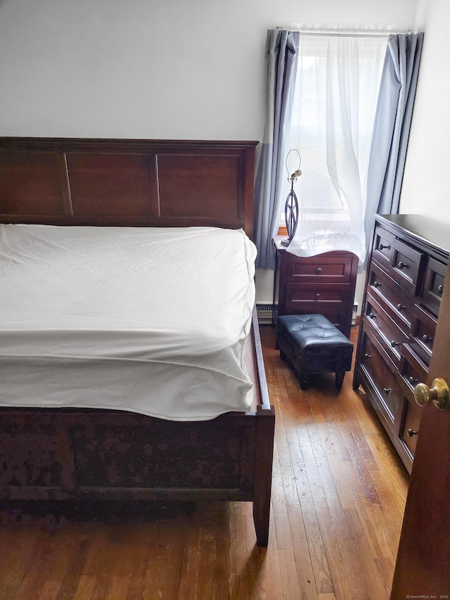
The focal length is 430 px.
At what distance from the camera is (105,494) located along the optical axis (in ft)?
5.20

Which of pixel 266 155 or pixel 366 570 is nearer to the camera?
pixel 366 570

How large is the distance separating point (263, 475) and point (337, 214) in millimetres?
2261

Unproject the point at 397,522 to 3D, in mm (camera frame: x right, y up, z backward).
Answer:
(703, -905, -1751)

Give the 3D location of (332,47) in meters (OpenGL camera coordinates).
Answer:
(0.72, 1.69, -2.88)

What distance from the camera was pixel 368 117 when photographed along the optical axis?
120 inches

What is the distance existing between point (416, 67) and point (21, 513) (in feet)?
11.1

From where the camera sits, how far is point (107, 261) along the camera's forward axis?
7.61ft

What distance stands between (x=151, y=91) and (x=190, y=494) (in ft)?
8.58

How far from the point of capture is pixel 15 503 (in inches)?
71.0

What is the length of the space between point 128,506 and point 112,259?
124cm

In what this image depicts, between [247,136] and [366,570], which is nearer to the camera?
[366,570]

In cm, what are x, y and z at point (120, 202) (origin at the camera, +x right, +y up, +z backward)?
(-76, 71, -312)

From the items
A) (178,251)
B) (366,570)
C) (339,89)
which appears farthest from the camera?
(339,89)

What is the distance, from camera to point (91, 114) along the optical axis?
9.95ft

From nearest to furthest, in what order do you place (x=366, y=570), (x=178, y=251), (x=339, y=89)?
(x=366, y=570)
(x=178, y=251)
(x=339, y=89)

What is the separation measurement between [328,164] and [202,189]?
92cm

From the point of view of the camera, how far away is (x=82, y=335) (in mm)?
1465

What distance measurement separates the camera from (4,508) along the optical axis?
70.6 inches

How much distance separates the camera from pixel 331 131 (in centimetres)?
301

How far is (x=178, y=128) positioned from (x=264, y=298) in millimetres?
1449

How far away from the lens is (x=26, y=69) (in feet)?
9.60
